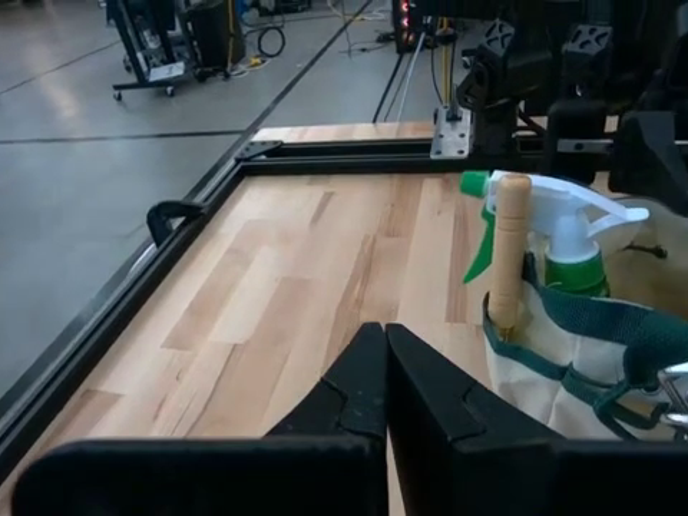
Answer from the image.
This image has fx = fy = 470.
From the camera's viewpoint, the farther of the point at (x=60, y=274) and the point at (x=412, y=490) is the point at (x=60, y=274).
The distance separating the point at (x=412, y=490) and the point at (x=60, y=274) is roughly 2468mm.
Looking through the camera, the point at (x=611, y=215) is about 222mm away.
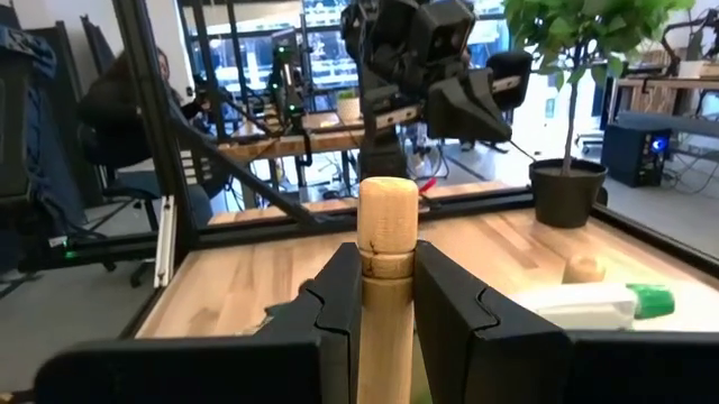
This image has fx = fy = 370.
From the camera's viewpoint, the farther of the point at (x=207, y=323) and the point at (x=660, y=183) is the point at (x=660, y=183).
The distance separating the point at (x=693, y=290) and the point at (x=642, y=265) is roughly 63mm.
Looking through the camera, the point at (x=642, y=265) is about 496mm away.
